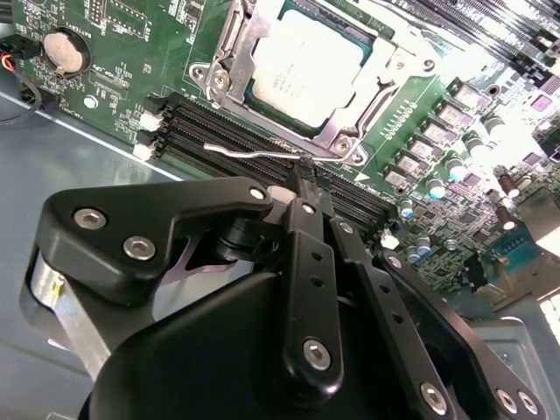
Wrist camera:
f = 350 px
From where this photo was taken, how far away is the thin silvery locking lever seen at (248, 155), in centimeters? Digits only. 19.7
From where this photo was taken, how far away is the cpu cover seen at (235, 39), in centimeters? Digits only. 15.6
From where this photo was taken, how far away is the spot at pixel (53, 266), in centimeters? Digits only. 6.9
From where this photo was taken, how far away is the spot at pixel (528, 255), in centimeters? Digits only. 19.5
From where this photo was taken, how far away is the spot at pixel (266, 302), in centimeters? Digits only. 7.9
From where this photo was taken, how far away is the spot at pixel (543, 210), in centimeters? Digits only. 17.3
